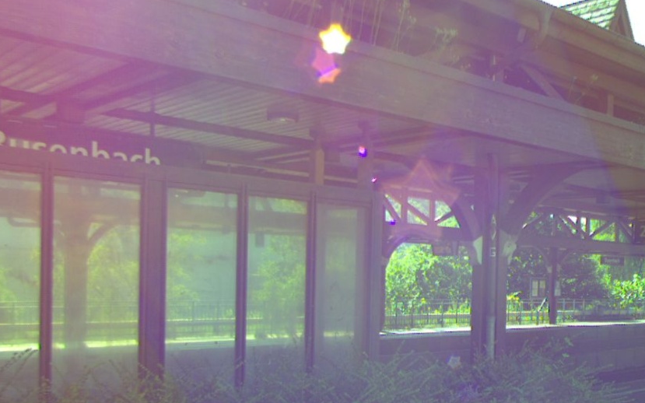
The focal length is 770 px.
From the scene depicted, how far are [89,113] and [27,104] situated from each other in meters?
0.50

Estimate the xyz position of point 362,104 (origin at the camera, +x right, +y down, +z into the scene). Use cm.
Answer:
(29, -65, 554)

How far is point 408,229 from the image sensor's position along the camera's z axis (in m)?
25.0

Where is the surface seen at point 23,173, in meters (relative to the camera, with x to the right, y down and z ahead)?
(-1.67, -0.14, 4.67)

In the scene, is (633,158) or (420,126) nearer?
(420,126)

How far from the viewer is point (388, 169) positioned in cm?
965

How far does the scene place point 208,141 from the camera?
313 inches

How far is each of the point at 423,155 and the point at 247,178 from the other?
348cm

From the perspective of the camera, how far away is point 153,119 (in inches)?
273

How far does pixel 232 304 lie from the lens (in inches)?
212

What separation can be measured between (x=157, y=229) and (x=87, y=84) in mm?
1291

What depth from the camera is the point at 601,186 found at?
1056 cm

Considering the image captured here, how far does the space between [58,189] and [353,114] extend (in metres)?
2.38

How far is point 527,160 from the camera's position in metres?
8.51

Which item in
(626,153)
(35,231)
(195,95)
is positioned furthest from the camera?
(626,153)

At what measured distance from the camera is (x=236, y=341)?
5.35m

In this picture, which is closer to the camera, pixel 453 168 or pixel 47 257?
pixel 47 257

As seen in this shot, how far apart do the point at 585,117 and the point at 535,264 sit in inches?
1378

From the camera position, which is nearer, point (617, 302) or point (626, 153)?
point (626, 153)

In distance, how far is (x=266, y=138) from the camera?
25.1 feet

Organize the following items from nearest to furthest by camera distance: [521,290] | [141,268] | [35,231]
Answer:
[35,231] < [141,268] < [521,290]

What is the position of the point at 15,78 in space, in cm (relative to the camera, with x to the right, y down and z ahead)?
(-203, -78, 564)

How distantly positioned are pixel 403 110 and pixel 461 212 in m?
3.42
